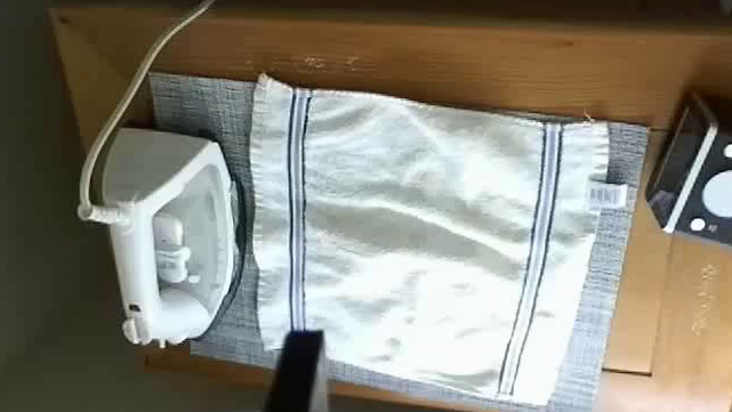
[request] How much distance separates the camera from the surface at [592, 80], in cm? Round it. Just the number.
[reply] 70
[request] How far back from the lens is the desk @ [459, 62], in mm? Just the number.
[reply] 723
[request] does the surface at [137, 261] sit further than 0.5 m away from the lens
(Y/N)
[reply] Y.
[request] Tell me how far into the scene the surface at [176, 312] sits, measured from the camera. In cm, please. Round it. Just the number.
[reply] 81
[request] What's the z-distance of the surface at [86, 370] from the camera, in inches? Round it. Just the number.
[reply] 42
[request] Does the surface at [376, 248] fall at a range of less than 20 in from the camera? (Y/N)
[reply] N.
